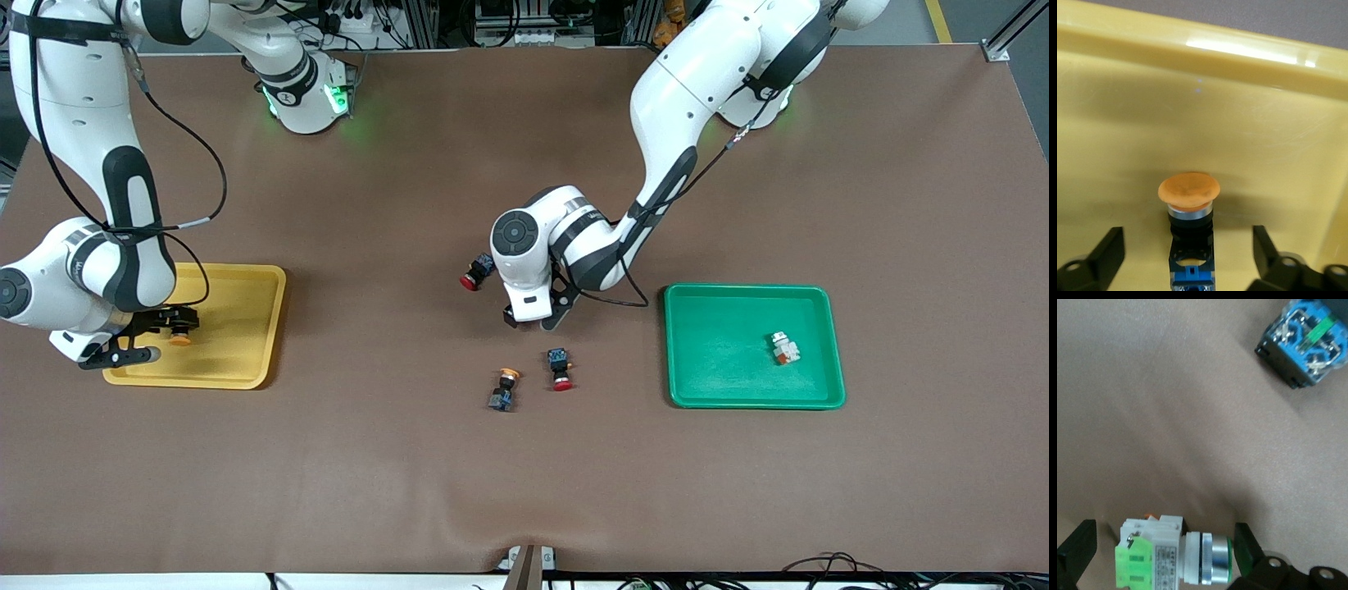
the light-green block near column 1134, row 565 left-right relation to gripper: left
